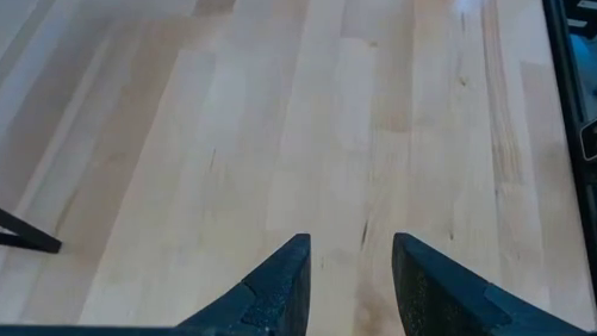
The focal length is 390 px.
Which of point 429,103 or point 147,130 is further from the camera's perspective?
point 429,103

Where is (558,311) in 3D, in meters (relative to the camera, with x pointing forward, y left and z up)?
(0.356, -0.252, -0.139)

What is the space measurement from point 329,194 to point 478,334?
34.1cm

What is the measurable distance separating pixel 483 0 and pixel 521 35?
0.076 metres

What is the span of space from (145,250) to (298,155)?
0.584ft

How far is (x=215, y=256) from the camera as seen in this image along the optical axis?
365 mm

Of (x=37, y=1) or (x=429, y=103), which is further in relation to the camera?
(x=37, y=1)

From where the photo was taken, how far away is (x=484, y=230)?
1.280 ft

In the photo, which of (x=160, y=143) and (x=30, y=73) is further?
(x=30, y=73)

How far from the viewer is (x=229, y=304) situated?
0.065 metres

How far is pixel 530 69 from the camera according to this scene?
0.496 m

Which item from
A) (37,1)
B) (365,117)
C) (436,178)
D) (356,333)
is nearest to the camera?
(356,333)

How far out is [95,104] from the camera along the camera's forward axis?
435 millimetres

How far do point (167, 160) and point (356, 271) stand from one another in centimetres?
22.4

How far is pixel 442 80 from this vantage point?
1.567 ft

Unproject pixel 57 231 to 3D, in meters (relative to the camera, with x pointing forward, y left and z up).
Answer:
(0.368, 0.226, -0.060)

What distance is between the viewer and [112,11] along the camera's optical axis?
49.9cm

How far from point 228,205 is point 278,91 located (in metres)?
0.151

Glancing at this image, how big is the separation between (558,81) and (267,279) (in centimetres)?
56.2

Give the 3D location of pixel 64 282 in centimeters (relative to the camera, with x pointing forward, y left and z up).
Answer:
(34.8, 20.9, -10.3)

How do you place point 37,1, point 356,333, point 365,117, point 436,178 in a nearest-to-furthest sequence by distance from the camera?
point 356,333 → point 436,178 → point 365,117 → point 37,1

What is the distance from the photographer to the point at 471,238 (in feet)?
1.264

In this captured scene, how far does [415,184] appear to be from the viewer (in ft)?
1.346
